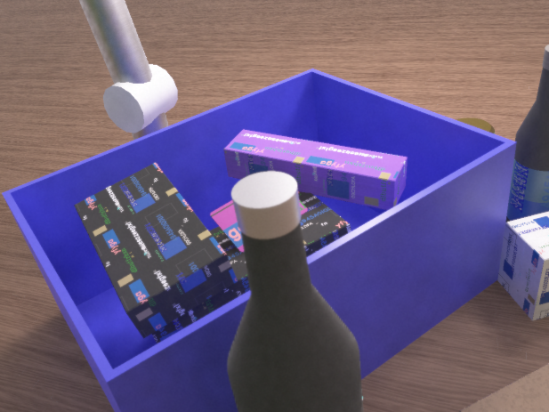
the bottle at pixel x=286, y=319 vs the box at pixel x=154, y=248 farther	the box
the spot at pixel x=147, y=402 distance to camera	0.362 m
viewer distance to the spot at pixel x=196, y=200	0.684 m
